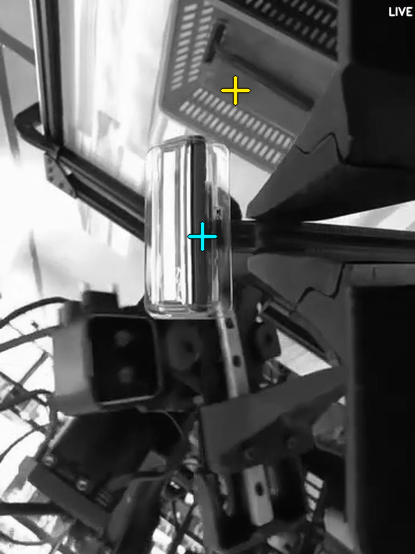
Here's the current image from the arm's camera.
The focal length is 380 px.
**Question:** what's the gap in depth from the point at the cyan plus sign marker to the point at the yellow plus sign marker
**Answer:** 295 mm.

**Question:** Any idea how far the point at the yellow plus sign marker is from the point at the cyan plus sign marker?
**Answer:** 347 mm.

